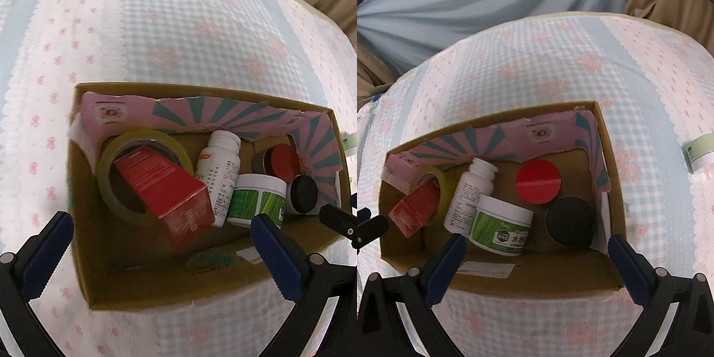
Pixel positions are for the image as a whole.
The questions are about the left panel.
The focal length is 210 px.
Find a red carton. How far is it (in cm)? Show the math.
Location: (166, 191)
Edges: (145, 206), (189, 173)
Apparent size = sqrt((189 - 145)^2 + (206 - 173)^2) = 55 px
Physical size ≈ 4.1 cm
Depth = focal length * physical size / apparent size = 210 * 4.1 / 55 = 15.7 cm
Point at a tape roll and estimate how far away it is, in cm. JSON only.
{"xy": [108, 164], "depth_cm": 20.1}
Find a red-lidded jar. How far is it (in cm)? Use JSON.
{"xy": [282, 161], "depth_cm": 24.7}
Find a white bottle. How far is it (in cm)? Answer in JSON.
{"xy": [219, 171], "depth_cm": 21.8}
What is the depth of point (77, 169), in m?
0.15
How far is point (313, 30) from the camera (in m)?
0.41
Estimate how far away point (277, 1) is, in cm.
40.5
